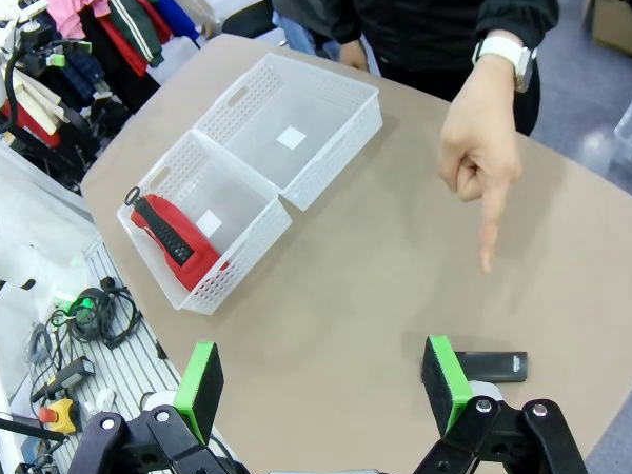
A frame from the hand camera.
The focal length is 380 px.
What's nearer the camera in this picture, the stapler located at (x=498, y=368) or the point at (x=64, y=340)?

the stapler located at (x=498, y=368)

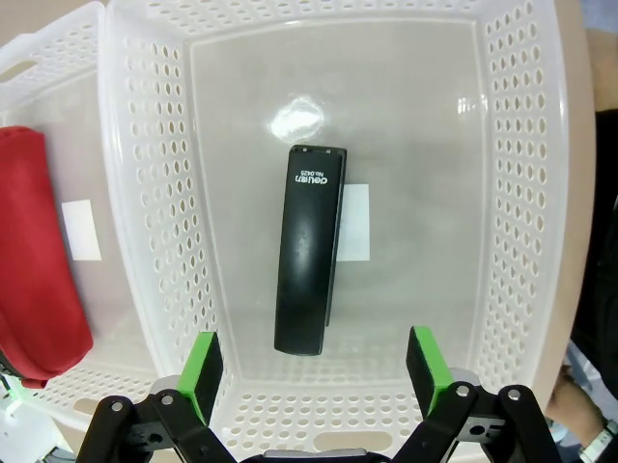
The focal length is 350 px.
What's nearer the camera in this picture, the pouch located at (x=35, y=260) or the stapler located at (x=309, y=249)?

the stapler

